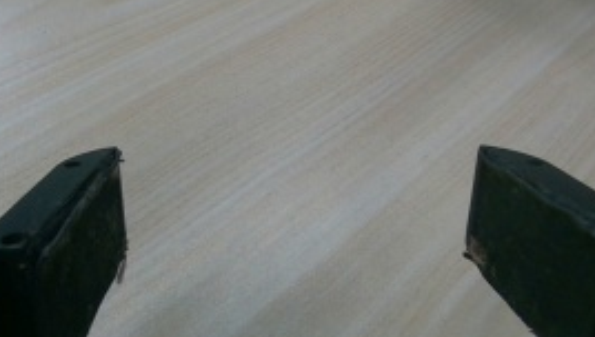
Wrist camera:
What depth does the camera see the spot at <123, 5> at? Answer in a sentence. Relative to the camera, the spot at <123, 5> sits at a depth of 186mm.
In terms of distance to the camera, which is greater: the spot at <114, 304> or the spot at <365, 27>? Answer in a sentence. Seen from the camera, of the spot at <114, 304> and the spot at <365, 27> the further one is the spot at <365, 27>.
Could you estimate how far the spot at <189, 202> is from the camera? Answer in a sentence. Along the camera's viewing axis, the spot at <189, 202> is 142mm out.
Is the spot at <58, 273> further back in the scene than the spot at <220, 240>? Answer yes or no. no
